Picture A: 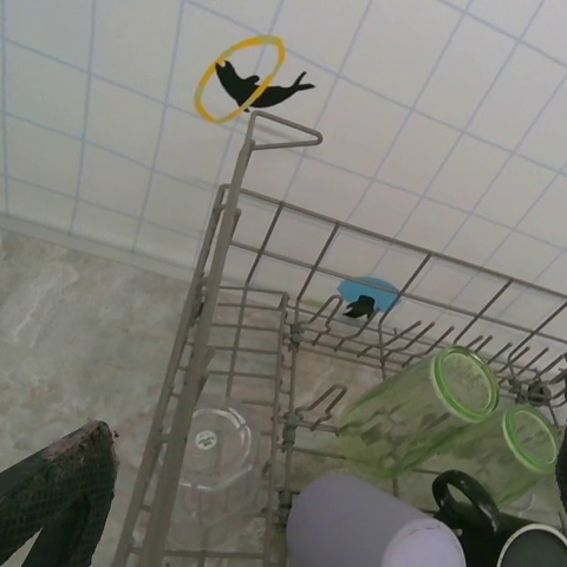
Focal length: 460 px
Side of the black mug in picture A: right.
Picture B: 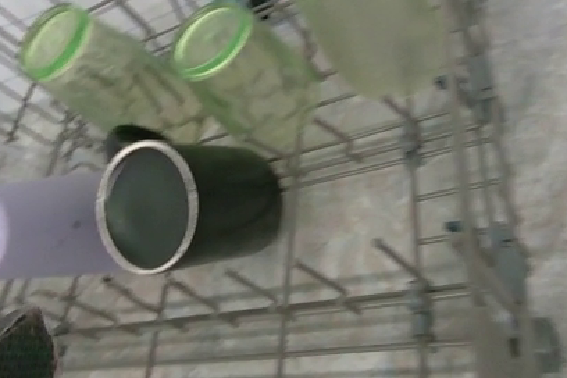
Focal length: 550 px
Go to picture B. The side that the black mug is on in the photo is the left.
